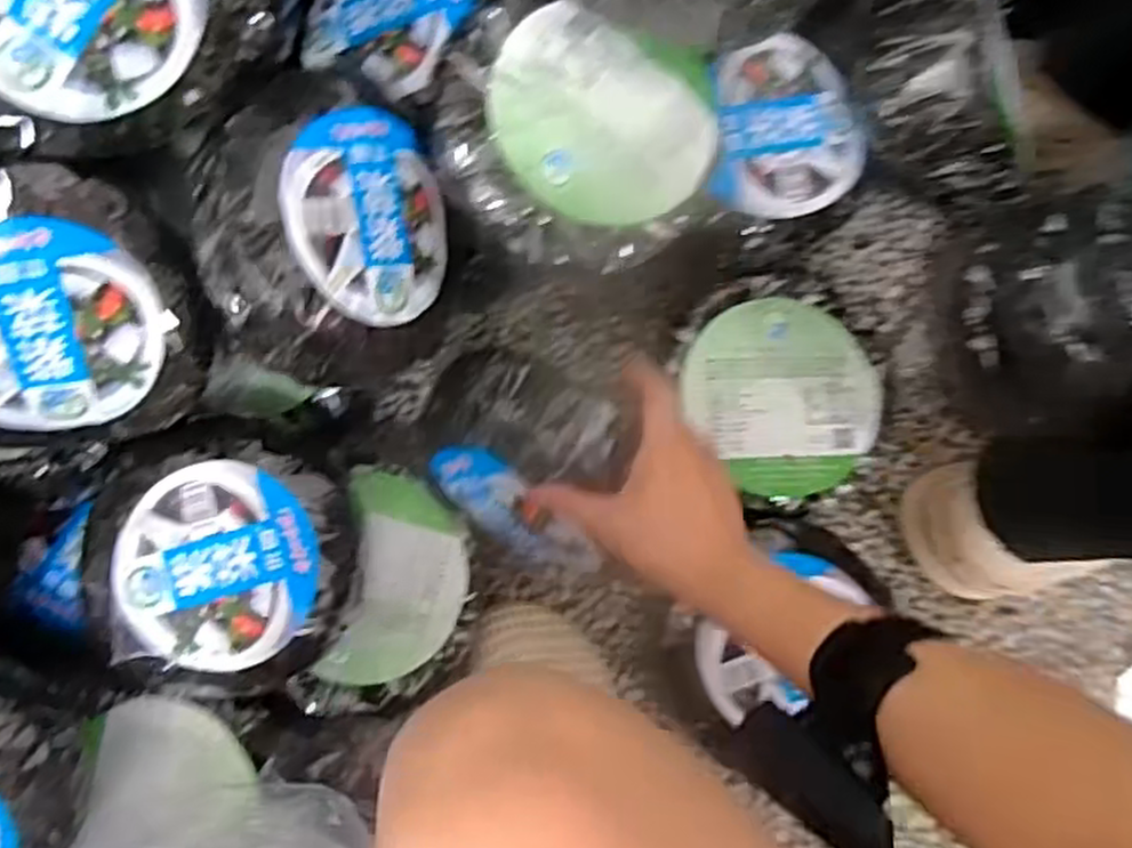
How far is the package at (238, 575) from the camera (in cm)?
56.6
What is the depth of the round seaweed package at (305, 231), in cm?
54.8
